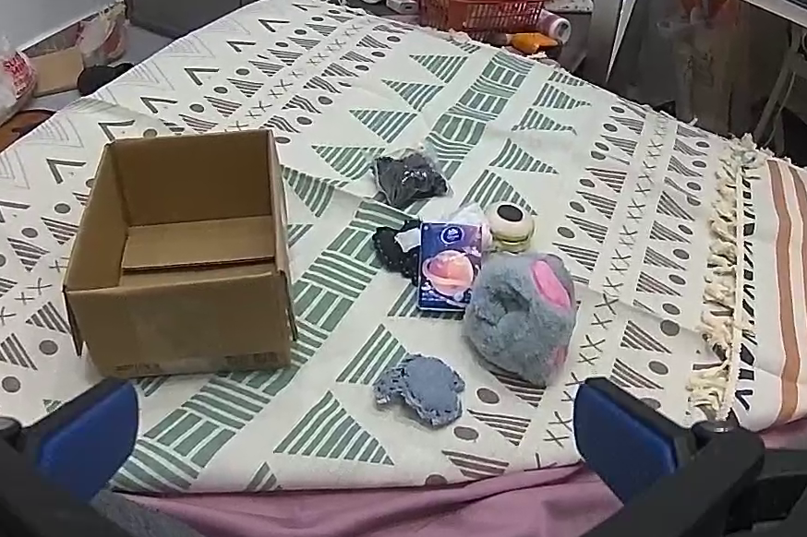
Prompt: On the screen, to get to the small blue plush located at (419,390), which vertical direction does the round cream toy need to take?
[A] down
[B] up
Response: A

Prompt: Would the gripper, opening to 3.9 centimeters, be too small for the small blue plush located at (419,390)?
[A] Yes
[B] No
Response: A

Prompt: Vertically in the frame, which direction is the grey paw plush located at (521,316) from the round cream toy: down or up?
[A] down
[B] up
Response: A

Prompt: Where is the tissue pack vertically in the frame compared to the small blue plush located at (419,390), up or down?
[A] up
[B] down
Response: A

